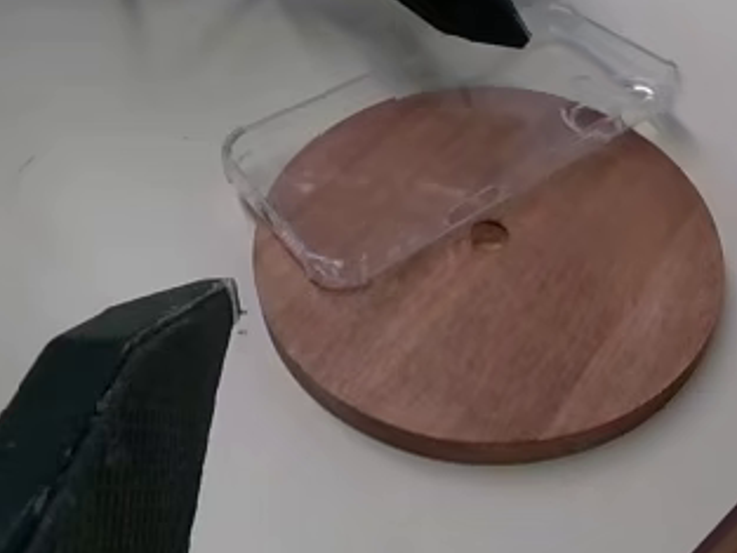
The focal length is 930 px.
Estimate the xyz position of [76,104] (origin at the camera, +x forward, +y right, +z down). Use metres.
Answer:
(0.336, -0.102, -0.061)

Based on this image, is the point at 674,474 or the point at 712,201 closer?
the point at 674,474

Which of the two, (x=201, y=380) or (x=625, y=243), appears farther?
(x=625, y=243)

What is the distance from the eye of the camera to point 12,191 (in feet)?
1.024

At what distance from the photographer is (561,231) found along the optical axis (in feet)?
0.915

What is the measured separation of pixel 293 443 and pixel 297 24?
17.8cm

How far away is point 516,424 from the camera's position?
0.240m

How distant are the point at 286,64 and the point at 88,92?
2.79 inches

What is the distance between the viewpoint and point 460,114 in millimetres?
313

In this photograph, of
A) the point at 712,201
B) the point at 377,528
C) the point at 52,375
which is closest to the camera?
the point at 52,375

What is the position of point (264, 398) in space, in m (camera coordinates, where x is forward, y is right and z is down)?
(0.260, -0.028, 0.033)

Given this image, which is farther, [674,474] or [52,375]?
[674,474]

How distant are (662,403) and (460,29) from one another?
0.147m

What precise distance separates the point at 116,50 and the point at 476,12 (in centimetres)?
13.8

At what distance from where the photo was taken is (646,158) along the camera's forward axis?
0.297m

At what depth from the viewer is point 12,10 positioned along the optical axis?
371 millimetres

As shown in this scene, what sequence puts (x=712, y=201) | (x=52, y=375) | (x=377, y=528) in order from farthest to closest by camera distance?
1. (x=712, y=201)
2. (x=377, y=528)
3. (x=52, y=375)

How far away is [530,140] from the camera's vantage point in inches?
11.94

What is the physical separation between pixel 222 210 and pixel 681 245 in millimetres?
144

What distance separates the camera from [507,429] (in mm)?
239

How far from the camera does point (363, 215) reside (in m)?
0.286

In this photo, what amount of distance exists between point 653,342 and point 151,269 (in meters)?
0.150

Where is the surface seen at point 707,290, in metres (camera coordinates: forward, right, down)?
(0.263, 0.098, 0.004)
